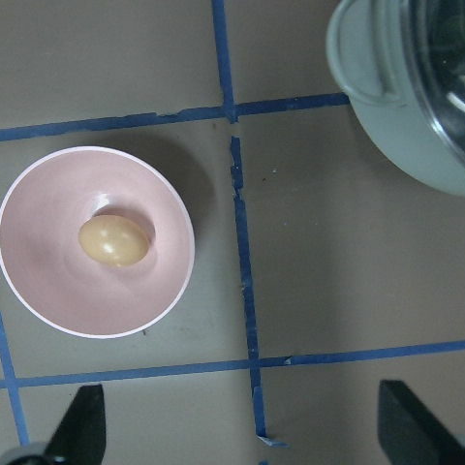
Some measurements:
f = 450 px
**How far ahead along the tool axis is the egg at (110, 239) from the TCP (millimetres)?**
214 mm

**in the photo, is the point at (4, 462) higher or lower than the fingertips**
lower

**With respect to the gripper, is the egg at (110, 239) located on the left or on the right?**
left

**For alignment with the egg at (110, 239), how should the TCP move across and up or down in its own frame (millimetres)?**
left by 89 mm; up by 30 mm

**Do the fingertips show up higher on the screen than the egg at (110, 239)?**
no

